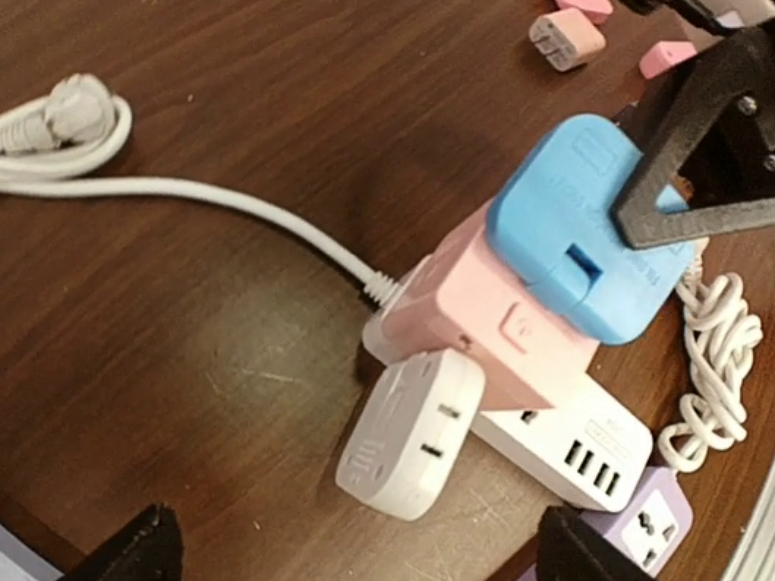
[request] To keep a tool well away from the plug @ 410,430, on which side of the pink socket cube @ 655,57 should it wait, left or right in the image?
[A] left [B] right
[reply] B
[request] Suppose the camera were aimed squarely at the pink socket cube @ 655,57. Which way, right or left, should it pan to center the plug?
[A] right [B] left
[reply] B
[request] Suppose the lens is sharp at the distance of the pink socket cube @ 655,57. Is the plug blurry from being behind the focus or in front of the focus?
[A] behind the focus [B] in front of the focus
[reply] B
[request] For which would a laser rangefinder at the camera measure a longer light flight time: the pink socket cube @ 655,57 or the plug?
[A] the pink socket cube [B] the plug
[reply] A
